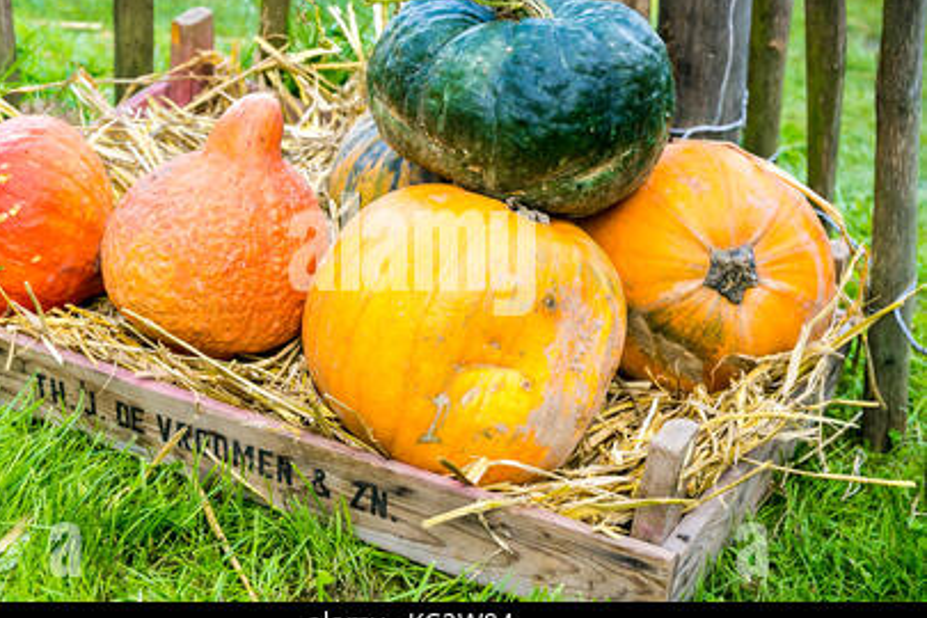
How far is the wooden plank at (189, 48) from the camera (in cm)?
381.6
